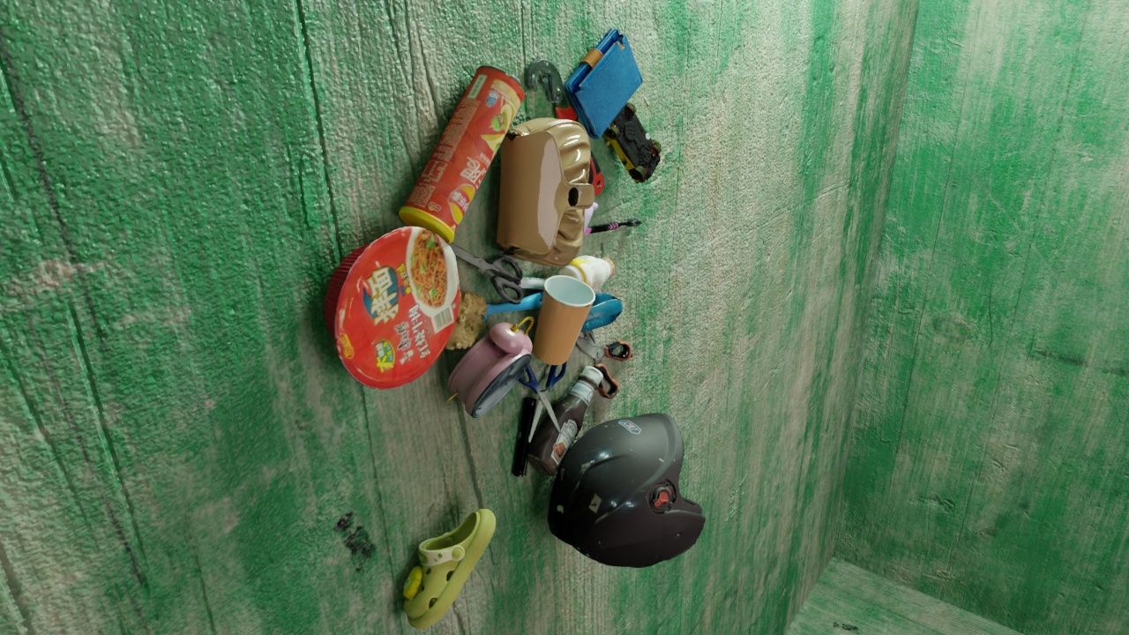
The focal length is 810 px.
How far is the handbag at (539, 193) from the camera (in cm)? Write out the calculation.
Edge pixels: (550, 118), (543, 265)
Actual size parallel to the image plane ≈ 20.3 cm
Size in the image = √((550 - 543)² + (265 - 118)²) = 147 px
Depth = focal length × actual size / size in the image = 810 × 20.3 / 147 = 111.9 cm
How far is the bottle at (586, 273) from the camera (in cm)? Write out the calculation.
Edge pixels: (560, 268), (602, 288)
Actual size parallel to the image plane ≈ 7.4 cm
Size in the image = √((602 - 560)² + (288 - 268)²) = 47 px
Depth = focal length × actual size / size in the image = 810 × 7.4 / 47 = 127.5 cm
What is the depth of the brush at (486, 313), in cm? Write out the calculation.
Edge pixels: (459, 306), (540, 306)
Actual size parallel to the image plane ≈ 11.5 cm
Size in the image = 540 - 459 = 81 px
Depth = focal length × actual size / size in the image = 810 × 11.5 / 81 = 115.0 cm
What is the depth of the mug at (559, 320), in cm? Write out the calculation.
Edge pixels: (575, 278), (539, 360)
Actual size parallel to the image plane ≈ 13.6 cm
Size in the image = √((575 - 539)² + (360 - 278)²) = 90 px
Depth = focal length × actual size / size in the image = 810 × 13.6 / 90 = 122.4 cm
